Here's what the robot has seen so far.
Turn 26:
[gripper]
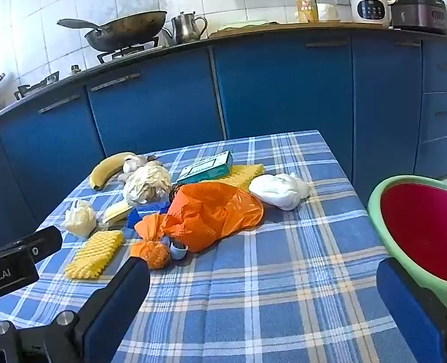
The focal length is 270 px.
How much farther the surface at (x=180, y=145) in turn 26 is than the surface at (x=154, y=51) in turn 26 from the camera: 14.0 cm.
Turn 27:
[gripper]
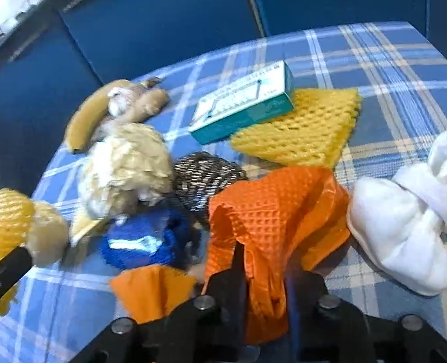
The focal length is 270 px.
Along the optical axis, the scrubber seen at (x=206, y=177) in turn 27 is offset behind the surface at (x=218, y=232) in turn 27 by 3.3 cm.
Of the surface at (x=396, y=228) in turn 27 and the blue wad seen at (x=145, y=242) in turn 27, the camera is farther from the blue wad seen at (x=145, y=242) in turn 27.
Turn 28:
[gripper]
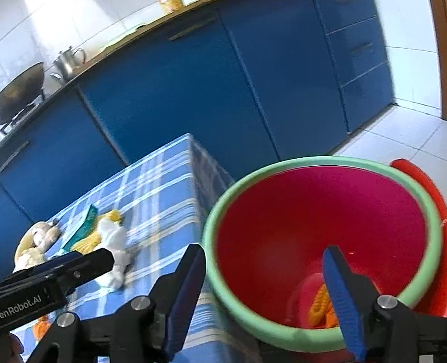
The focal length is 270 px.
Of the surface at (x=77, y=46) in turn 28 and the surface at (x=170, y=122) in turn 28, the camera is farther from the surface at (x=77, y=46) in turn 28.
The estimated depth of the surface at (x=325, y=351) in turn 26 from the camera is 16.3 cm.
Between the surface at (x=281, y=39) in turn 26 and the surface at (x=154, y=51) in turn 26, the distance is 37.2 cm.
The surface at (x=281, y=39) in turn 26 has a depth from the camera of 71.3 cm.
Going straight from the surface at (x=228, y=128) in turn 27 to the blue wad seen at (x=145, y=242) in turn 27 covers 11.9 cm.
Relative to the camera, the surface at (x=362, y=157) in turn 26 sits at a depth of 95.0 cm.
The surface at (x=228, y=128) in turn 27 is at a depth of 21.7 cm.
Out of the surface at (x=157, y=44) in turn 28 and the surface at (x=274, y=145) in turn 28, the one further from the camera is the surface at (x=274, y=145) in turn 28.
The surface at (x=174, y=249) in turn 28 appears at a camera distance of 29.9 cm.
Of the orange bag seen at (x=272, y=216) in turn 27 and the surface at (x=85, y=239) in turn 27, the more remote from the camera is the surface at (x=85, y=239) in turn 27.
